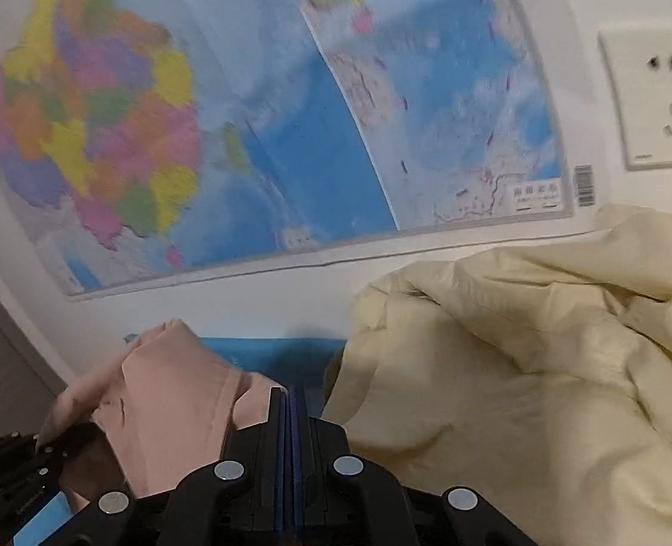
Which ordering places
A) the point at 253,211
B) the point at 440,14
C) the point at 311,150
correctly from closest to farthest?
the point at 440,14 → the point at 311,150 → the point at 253,211

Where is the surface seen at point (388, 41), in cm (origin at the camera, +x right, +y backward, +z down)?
(3.7, -19.3, -14.1)

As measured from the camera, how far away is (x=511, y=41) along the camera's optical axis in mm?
164

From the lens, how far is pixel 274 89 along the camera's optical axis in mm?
239

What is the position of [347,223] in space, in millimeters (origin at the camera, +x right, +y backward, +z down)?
(10, -289, -38)

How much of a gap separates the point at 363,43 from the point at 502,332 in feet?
0.662

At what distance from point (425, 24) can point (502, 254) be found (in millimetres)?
156

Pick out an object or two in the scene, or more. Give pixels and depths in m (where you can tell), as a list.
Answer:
- coloured map (258, 112): 0.256 m
- cream quilt (551, 424)

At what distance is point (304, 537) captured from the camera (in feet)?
0.194

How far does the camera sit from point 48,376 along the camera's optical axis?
3.872 ft

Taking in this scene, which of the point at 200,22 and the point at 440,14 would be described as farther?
the point at 200,22

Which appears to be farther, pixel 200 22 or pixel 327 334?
pixel 327 334

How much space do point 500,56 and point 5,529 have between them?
40.6 cm

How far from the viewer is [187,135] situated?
0.954 feet

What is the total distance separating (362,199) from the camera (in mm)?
270

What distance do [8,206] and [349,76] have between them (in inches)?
31.49

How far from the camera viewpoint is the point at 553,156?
0.191 meters

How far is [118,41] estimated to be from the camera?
248 millimetres
